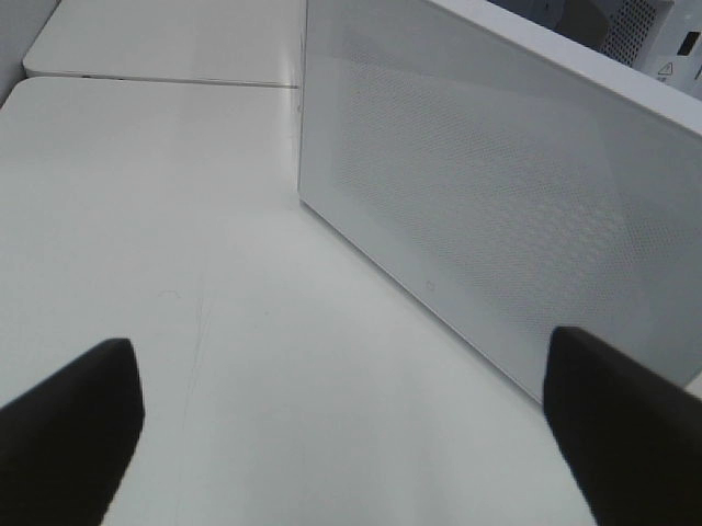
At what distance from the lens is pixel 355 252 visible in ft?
1.68

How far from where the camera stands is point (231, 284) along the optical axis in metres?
0.47

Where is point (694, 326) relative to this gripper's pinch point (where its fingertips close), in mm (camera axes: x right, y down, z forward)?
(182, 14, 166)

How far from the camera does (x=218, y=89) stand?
2.287ft

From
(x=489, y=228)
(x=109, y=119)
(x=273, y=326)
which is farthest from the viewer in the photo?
(x=109, y=119)

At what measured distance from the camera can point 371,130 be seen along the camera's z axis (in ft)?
1.39

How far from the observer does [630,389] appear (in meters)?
0.09

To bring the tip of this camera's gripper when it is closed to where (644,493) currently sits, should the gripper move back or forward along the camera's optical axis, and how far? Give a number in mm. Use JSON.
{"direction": "back", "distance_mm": 33}

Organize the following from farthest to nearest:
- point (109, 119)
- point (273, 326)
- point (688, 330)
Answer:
1. point (109, 119)
2. point (273, 326)
3. point (688, 330)

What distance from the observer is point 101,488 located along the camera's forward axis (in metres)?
0.10

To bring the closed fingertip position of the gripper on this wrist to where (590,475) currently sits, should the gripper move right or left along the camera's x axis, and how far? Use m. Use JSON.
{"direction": "right", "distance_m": 0.046}

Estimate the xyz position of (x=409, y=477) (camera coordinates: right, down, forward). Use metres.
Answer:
(0.041, 0.161, 0.369)

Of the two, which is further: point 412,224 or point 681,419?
point 412,224

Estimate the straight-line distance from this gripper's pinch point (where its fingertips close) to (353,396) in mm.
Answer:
300

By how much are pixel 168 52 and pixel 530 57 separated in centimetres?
60.1

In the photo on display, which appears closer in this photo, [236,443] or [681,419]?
[681,419]

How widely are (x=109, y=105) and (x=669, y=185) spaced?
604 millimetres

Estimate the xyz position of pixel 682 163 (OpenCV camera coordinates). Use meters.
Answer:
(0.156, -0.035, 0.256)

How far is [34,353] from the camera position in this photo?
41.3 centimetres

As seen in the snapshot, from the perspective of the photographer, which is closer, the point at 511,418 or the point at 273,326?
the point at 511,418

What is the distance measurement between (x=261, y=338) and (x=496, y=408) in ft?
0.62

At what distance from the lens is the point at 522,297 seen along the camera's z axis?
1.229 ft

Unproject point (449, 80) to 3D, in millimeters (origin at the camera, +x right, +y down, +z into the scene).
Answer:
(63, -100, 342)

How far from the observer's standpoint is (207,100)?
67.9 cm

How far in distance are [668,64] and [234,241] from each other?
419 millimetres

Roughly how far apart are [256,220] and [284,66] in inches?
12.26

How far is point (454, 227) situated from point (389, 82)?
0.373 ft
